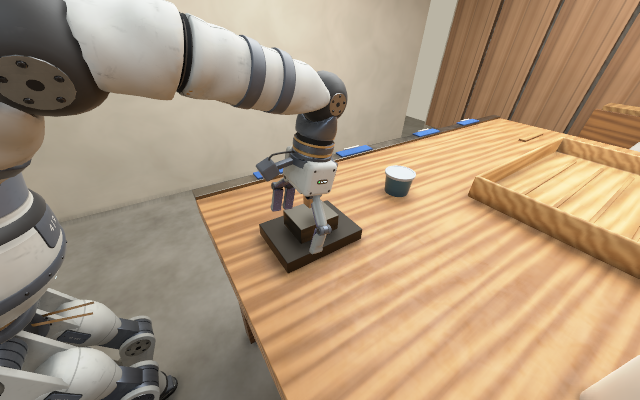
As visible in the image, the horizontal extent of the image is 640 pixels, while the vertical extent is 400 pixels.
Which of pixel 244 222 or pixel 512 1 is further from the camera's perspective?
pixel 512 1

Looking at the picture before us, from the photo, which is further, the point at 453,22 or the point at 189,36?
the point at 453,22

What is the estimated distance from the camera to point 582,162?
111.3 centimetres

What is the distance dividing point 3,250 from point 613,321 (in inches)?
42.69

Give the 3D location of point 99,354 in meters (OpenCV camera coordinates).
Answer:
(-0.532, 0.373, 0.600)

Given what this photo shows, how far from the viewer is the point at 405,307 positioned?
501mm

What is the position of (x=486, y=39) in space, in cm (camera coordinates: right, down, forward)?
(161.7, -155.9, 241.4)

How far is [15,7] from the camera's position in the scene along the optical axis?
0.144 metres

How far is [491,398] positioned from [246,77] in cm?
55.3

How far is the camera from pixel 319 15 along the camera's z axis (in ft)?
7.168

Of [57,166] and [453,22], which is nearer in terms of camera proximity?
[57,166]

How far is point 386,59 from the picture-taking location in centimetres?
282.5

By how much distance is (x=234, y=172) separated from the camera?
2.446m

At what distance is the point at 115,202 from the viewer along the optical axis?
1995 millimetres

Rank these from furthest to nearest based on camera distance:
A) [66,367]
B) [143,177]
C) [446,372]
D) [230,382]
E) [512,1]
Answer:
[512,1] > [143,177] > [230,382] > [66,367] > [446,372]

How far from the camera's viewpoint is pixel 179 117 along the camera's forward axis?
1961 millimetres

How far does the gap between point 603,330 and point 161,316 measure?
63.54 inches

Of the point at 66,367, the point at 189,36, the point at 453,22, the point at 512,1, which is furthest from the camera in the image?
the point at 453,22

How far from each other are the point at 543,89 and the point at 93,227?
12.535 ft

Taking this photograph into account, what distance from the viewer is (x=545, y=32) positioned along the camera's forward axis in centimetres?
206.6

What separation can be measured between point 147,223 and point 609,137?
3.398 metres

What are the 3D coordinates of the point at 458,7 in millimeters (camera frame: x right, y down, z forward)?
(1411, -1960, 2531)

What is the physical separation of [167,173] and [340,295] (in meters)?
2.119
